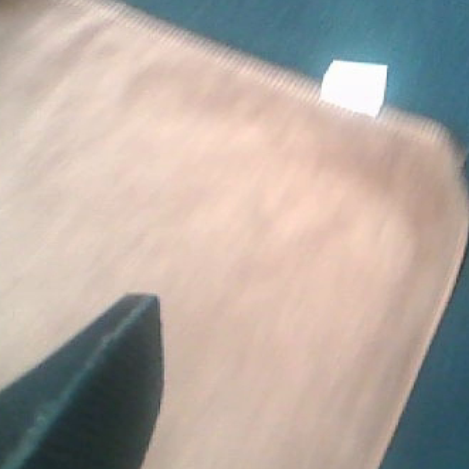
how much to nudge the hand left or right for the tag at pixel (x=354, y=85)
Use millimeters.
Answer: right: 10
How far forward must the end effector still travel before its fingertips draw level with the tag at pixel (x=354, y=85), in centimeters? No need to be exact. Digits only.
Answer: 21
